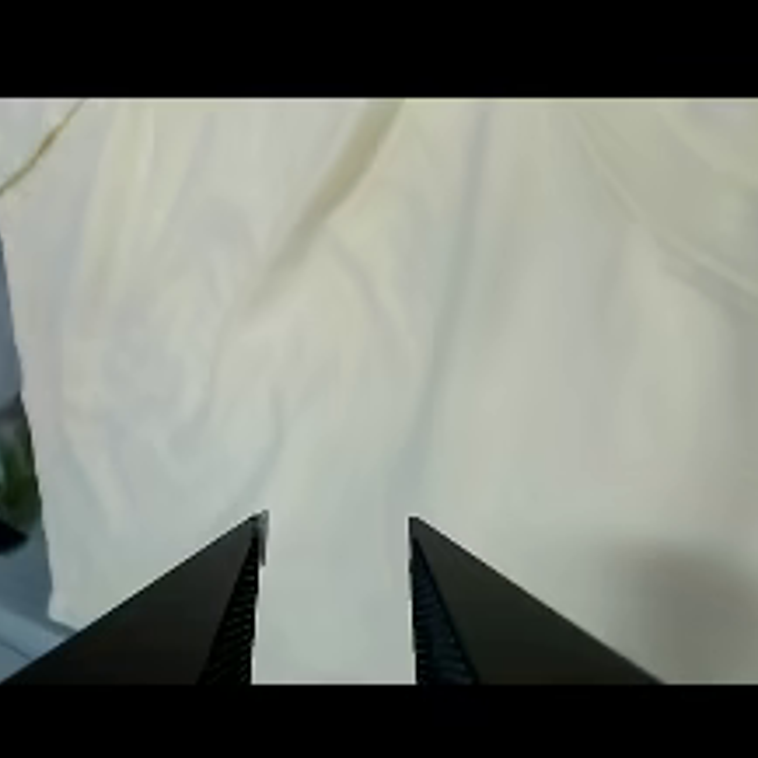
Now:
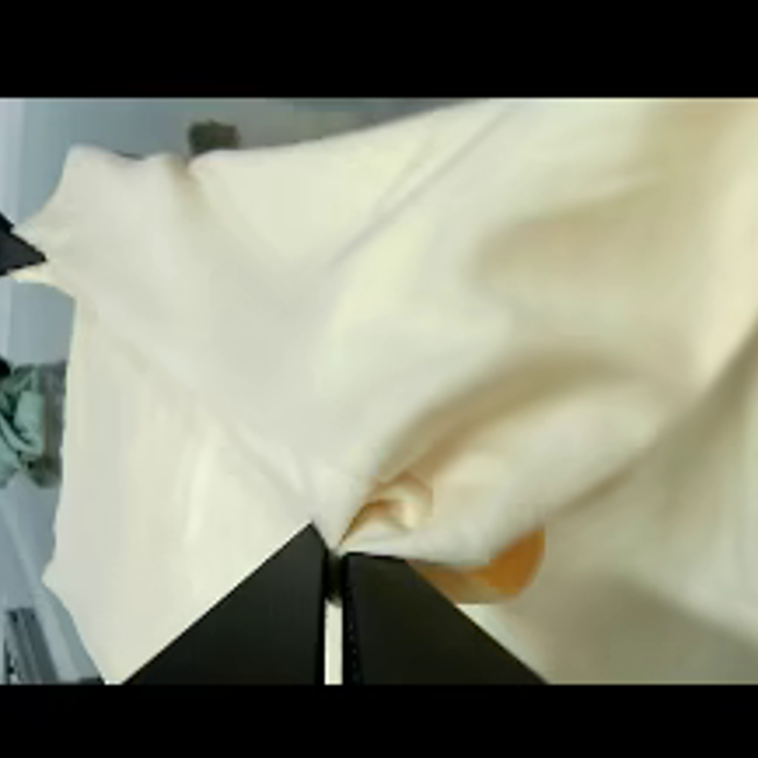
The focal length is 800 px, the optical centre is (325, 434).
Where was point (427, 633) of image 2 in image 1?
on the gripper
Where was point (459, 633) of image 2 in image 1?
on the gripper
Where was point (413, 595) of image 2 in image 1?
on the gripper
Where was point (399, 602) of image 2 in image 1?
on the gripper
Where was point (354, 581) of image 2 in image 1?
on the gripper
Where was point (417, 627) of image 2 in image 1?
on the gripper
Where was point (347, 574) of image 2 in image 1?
on the gripper
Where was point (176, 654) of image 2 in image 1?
on the gripper
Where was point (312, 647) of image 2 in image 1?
on the gripper
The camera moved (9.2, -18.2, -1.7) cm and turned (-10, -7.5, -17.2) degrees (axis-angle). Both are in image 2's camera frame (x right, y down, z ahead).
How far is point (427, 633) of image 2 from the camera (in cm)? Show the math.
In image 1: it moves with the camera, so can't triangulate
Estimated depth ≈ 11.3 cm
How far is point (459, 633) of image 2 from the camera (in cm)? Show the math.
In image 1: it moves with the camera, so can't triangulate
Estimated depth ≈ 11.3 cm
